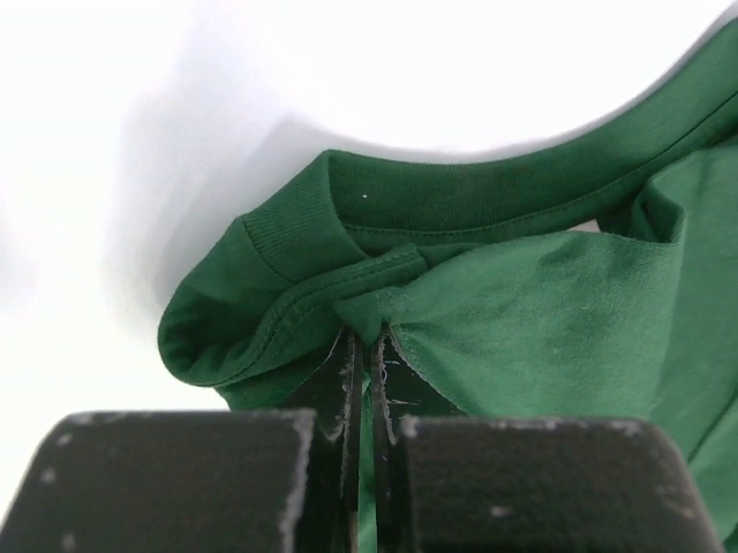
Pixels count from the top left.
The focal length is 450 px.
Query: I'd like the distance from the camera to point (687, 126). In cm, please. A rough figure will do. Spell it out.
Result: fourteen centimetres
Query: Compute the depth of point (19, 410) in camera coordinates. In cm, please. A rough figure will do. Spell it out.
Result: fourteen centimetres
Query: How far away from the viewer does point (469, 78) sit? In cm, please. A rough figure will do. Spell it out.
Result: thirteen centimetres
Query: Is point (111, 182) in excess of 6 centimetres from the lens?
Result: yes
Query: Roughly how far is point (19, 410) from point (61, 181) in the actual scene? In cm, please. A rough figure will do. Spell it out.
Result: seven centimetres
